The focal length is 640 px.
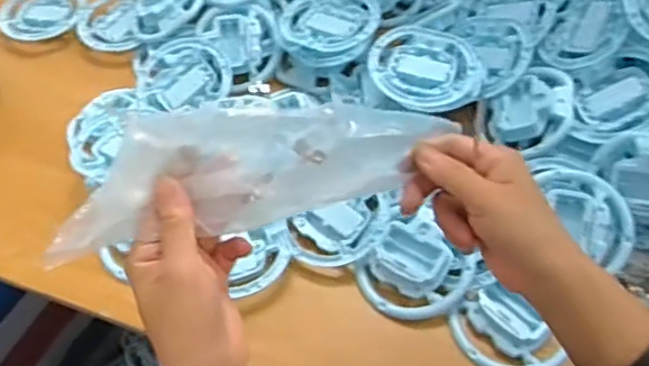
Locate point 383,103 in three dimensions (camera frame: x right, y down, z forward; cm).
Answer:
(6.0, -8.0, 65.2)

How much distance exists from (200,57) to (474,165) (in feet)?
1.296

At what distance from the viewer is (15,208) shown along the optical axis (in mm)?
630

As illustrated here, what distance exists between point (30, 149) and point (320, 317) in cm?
36.4

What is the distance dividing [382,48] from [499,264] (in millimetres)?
315

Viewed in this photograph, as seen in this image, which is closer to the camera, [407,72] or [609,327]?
[609,327]

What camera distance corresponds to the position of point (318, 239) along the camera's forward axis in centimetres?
58.6

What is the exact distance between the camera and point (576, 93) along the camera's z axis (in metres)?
0.614

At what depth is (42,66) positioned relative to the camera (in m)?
0.743

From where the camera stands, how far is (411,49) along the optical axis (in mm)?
649

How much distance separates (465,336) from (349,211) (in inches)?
5.88

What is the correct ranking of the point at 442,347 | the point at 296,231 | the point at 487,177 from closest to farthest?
the point at 487,177 < the point at 442,347 < the point at 296,231

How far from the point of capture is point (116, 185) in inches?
14.16

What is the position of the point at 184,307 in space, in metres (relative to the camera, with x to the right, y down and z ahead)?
(-0.075, 0.066, 0.342)

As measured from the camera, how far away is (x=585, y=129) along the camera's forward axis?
585 mm

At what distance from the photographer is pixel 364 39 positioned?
65.7cm

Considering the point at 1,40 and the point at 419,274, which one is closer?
the point at 419,274

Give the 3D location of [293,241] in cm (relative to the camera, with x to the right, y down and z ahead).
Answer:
(-2.8, 5.3, 58.2)

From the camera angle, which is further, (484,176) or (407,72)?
(407,72)

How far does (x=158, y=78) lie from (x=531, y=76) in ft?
1.279

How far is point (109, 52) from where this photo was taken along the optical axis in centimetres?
74.2

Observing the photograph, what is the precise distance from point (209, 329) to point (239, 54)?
41.0 cm

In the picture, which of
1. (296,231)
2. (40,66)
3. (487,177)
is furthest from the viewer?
(40,66)
